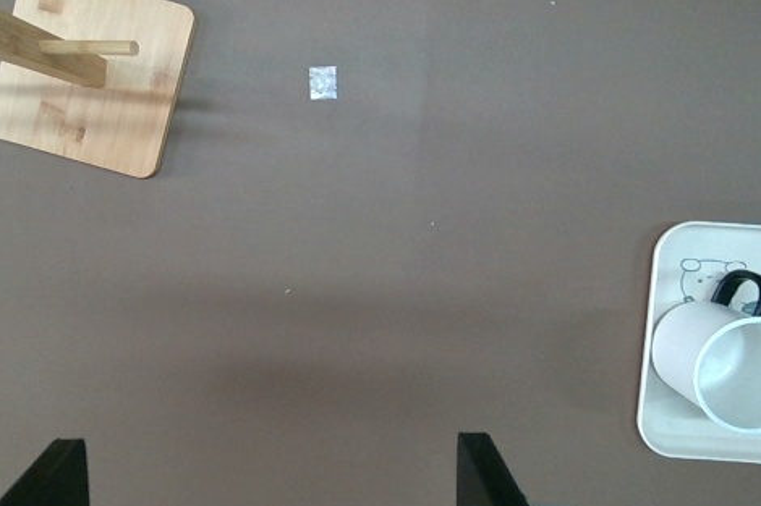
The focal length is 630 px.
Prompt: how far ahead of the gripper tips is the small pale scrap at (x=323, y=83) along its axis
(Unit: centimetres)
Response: 42

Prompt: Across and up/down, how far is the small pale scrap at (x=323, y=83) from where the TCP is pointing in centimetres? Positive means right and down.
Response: [2, -14]

